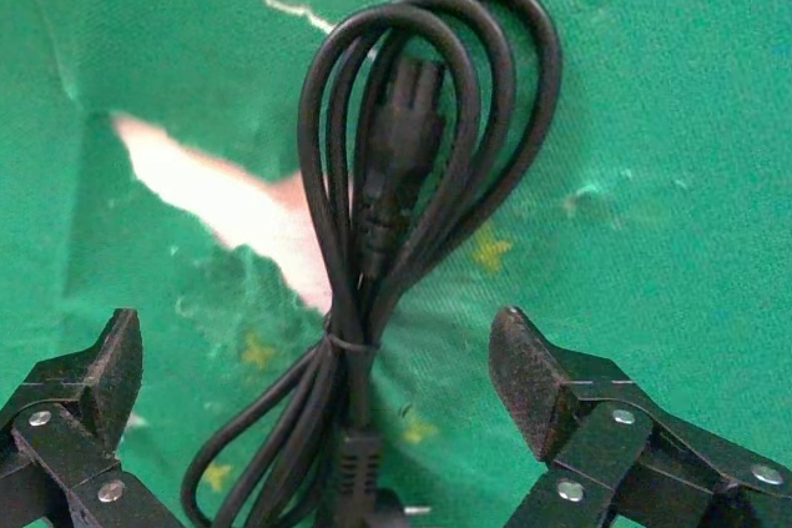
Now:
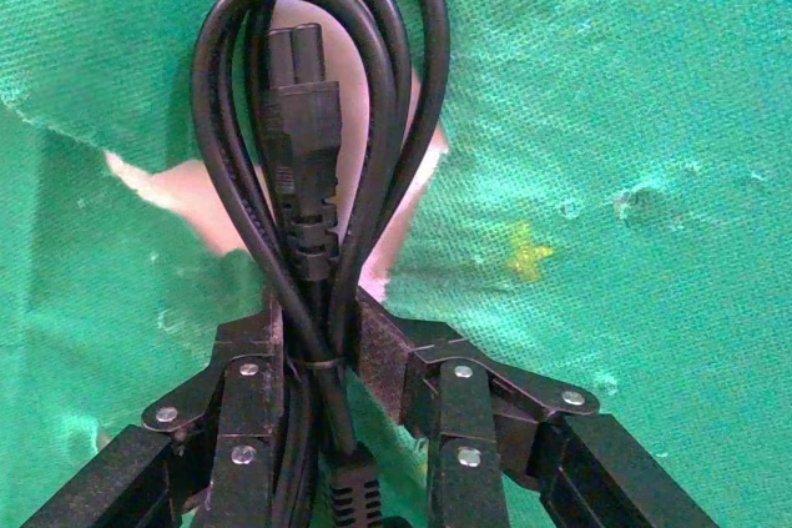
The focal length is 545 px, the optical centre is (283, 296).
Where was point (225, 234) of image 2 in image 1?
[237, 229]
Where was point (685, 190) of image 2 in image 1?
[621, 193]
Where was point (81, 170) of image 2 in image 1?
[113, 175]
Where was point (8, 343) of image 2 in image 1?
[43, 327]
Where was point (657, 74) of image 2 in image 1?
[594, 97]
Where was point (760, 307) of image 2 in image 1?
[688, 293]
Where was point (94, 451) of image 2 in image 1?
hidden
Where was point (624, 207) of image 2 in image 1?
[571, 208]
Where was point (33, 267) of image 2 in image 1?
[67, 259]
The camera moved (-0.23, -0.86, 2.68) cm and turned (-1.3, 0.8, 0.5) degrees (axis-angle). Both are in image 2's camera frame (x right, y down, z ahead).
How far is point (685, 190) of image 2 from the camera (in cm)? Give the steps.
Match in image 1: (621, 193)
Lens distortion: small
Corrected for the turn = (621, 193) rotated by (1.3, -0.8, -0.5) degrees = (611, 178)
Disparity in x = 611 - 685 = -74 px
Pixels from centre = 611 - 283 = 328 px
Depth = (focal length * move right - pixels from centre * move ahead) / disparity = (545 * (-0.23) - 328 * 2.68) / (-74) = (-125.35 - 879.04) / (-74) = -1004.39 / (-74) = 13.6 cm
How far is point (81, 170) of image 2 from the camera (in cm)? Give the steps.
Match in image 1: (113, 175)
Lens distortion: small
Corrected for the turn = (113, 175) rotated by (1.3, -0.8, -0.5) degrees = (103, 163)
Disparity in x = 103 - 81 = 22 px
Pixels from centre = 103 - 283 = -180 px
Depth = (focal length * move right - pixels from centre * move ahead) / disparity = (545 * (-0.23) - (-180) * 2.68) / 22 = (-125.35 - (-482.4)) / 22 = 357.05 / 22 = 16.2 cm
